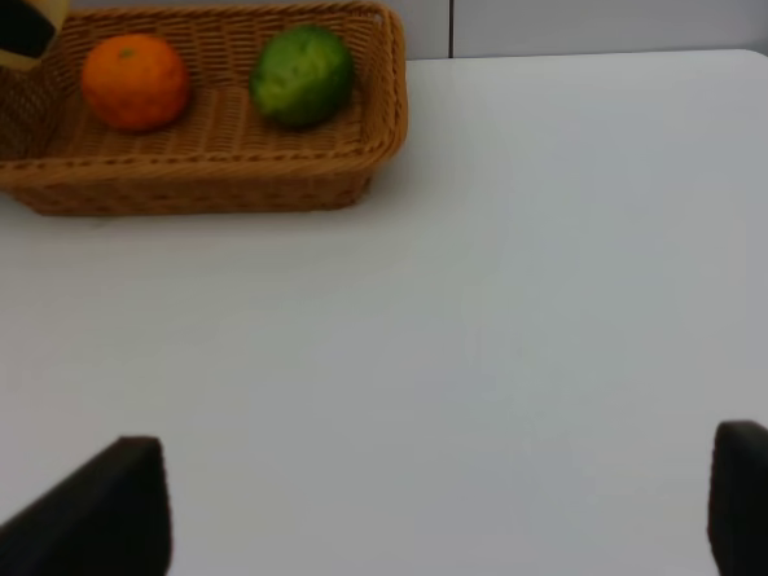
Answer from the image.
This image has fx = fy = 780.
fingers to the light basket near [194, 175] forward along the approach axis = 37cm
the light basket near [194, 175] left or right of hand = Left
